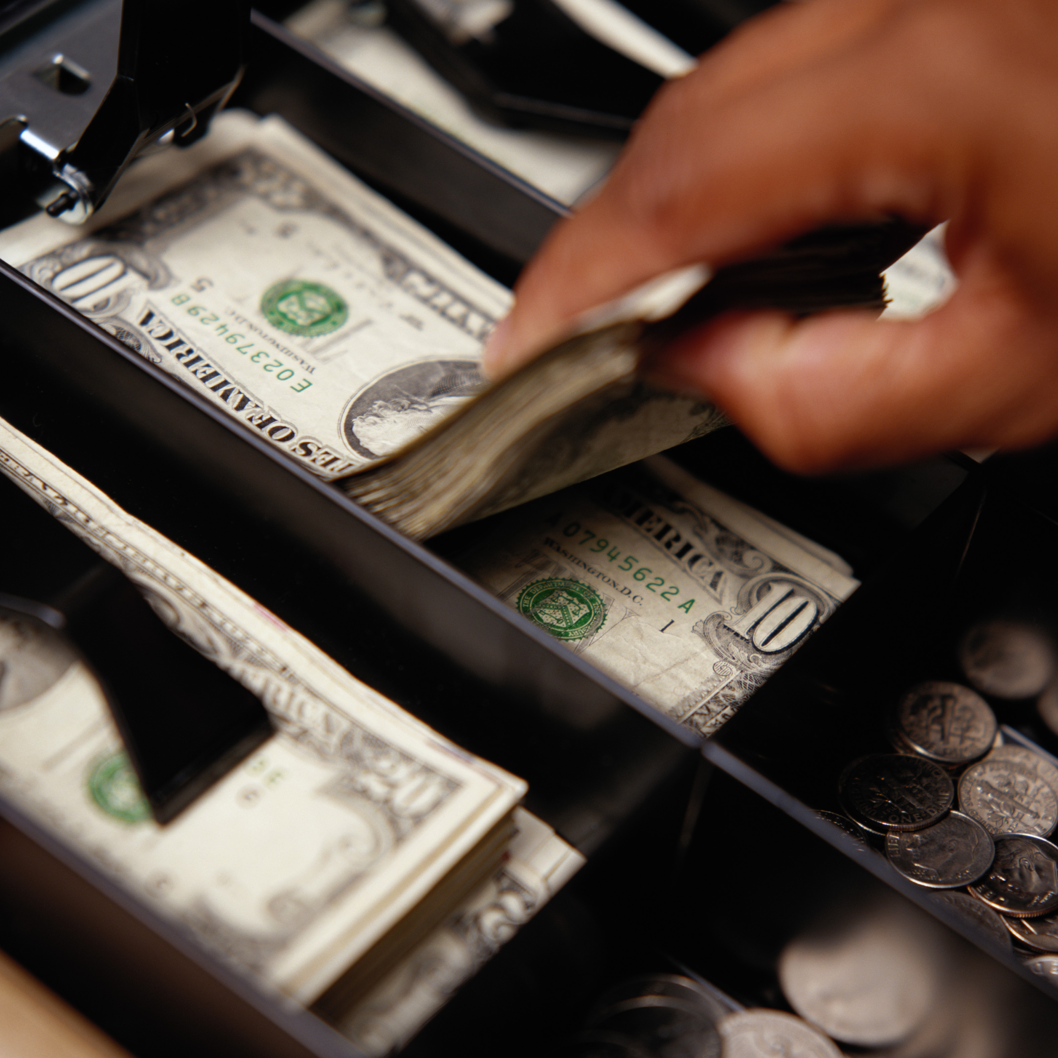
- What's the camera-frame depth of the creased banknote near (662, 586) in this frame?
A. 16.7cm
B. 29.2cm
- B
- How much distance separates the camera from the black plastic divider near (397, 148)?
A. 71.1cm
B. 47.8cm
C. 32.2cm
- C
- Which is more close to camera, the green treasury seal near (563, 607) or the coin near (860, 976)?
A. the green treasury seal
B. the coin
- B
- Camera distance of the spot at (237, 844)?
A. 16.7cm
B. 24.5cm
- B
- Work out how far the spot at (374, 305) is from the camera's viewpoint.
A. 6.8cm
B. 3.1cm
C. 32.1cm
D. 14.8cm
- C
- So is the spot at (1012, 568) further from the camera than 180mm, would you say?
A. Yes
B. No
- A
